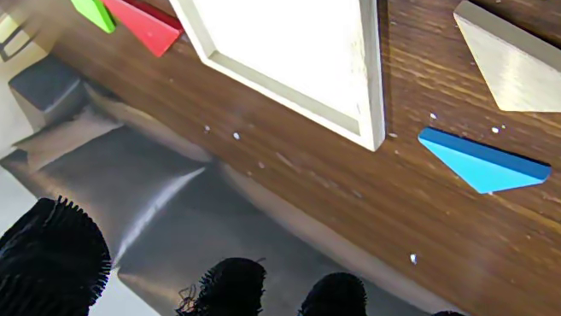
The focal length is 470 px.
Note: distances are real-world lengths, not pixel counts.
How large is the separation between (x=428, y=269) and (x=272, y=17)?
0.304 metres

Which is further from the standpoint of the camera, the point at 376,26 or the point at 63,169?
the point at 63,169

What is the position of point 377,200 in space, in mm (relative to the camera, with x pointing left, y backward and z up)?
(-84, -406, -37)

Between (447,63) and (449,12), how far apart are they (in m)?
0.029

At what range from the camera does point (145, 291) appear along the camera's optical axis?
0.602m

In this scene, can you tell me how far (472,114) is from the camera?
0.759 feet

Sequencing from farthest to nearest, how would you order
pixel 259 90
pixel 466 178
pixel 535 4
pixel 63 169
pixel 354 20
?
pixel 63 169
pixel 259 90
pixel 466 178
pixel 354 20
pixel 535 4

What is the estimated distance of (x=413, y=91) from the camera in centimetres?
24.9

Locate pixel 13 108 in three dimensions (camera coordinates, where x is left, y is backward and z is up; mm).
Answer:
(510, -883, 94)

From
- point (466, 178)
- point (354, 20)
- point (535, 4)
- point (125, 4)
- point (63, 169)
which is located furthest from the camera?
point (63, 169)

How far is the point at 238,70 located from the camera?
360mm

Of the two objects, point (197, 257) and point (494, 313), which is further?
point (197, 257)

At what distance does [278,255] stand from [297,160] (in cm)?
16.5

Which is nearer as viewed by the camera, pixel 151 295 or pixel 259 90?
pixel 259 90

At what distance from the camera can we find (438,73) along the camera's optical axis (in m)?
0.225

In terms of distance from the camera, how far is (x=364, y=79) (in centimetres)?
24.8

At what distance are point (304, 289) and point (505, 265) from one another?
26.2 cm

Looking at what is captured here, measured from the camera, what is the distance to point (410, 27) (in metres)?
0.214

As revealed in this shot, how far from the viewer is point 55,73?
90.8 centimetres

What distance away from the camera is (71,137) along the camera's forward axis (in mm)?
792

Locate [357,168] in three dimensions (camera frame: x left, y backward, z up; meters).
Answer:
(-0.062, -0.383, -0.009)

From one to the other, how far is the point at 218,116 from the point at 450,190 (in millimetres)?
302

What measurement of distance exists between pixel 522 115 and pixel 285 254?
411 mm
